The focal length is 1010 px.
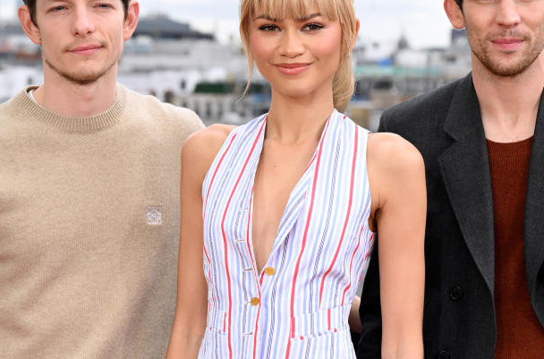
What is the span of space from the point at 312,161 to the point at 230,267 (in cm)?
35

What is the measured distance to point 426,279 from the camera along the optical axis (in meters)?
3.15

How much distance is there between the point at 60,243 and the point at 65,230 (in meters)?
0.04

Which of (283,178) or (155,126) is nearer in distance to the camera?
(283,178)

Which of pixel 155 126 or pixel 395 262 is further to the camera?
pixel 155 126

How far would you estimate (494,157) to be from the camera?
10.2 ft

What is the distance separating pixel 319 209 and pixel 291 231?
0.09 m

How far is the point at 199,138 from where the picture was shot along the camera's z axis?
2.80 meters

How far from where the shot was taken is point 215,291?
2.68m

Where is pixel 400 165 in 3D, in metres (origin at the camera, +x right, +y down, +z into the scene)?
(0.33, -0.04, 2.62)

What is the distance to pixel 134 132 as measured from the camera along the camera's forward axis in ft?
10.5

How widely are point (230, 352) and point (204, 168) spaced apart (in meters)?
0.51

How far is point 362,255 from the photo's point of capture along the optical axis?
2678mm

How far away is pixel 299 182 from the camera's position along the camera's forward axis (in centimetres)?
263

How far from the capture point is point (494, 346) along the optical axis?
295 centimetres

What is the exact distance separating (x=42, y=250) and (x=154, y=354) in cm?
47

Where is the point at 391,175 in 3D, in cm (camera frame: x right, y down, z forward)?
(31, -1, 262)

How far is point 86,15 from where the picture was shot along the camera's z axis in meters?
3.06

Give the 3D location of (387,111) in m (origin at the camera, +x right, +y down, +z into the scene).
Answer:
(0.39, -0.23, 3.38)

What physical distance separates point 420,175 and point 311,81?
1.24ft
